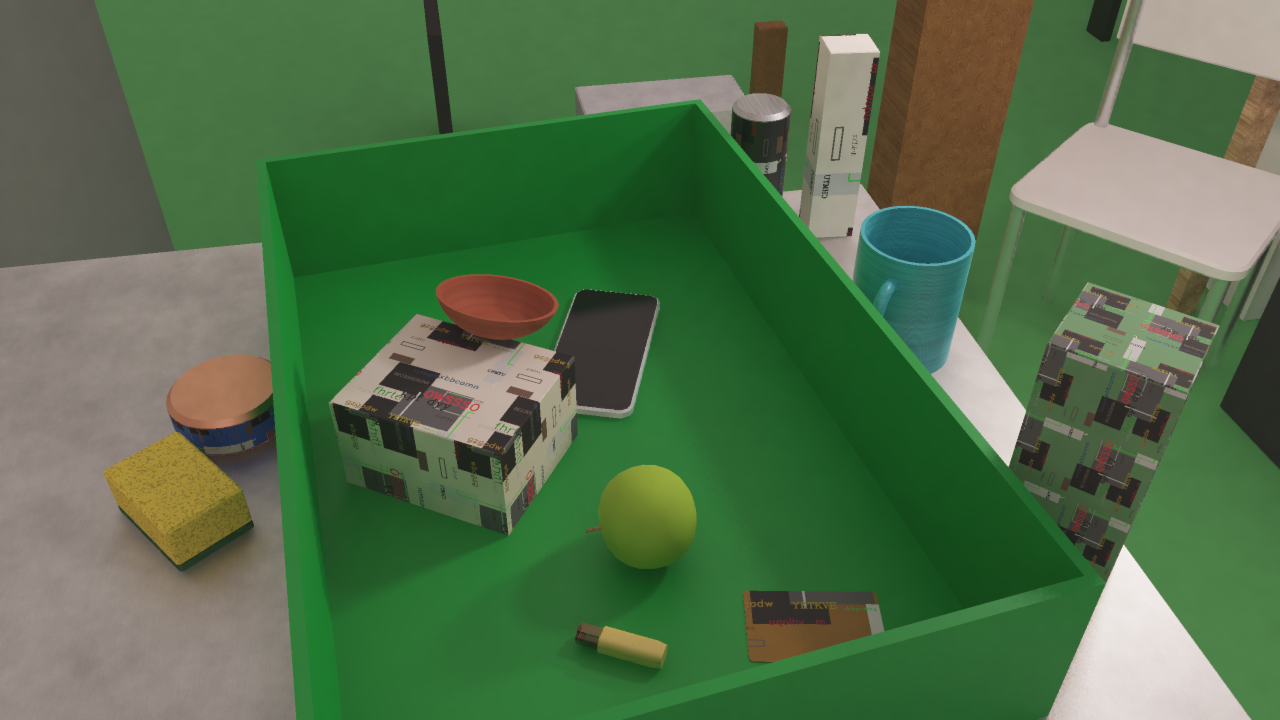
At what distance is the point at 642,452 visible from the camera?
2.560 feet

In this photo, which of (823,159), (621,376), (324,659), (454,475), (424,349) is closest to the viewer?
(324,659)

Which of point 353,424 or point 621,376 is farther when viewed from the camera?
point 621,376

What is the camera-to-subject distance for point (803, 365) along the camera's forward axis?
33.33 inches

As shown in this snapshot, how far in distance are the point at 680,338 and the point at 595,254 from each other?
5.90 inches

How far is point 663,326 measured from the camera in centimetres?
90.2

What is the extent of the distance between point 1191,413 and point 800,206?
5.148ft

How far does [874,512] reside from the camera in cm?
73.4

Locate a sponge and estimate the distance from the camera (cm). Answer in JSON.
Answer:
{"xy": [179, 500], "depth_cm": 69.1}

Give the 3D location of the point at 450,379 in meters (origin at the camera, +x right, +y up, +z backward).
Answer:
(-0.131, -0.013, -0.725)

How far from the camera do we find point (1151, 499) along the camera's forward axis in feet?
6.631

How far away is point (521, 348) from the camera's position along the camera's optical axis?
752mm

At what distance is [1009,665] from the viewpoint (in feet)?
1.838

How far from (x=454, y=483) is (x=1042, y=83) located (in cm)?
331.8

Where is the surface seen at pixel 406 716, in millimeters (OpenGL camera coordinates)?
(-135, -206, -608)

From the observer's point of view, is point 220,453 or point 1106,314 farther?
point 220,453

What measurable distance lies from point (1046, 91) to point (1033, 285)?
1179mm

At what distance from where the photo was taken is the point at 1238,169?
6.873ft

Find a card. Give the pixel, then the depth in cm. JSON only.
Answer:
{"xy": [806, 621], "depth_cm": 66.1}
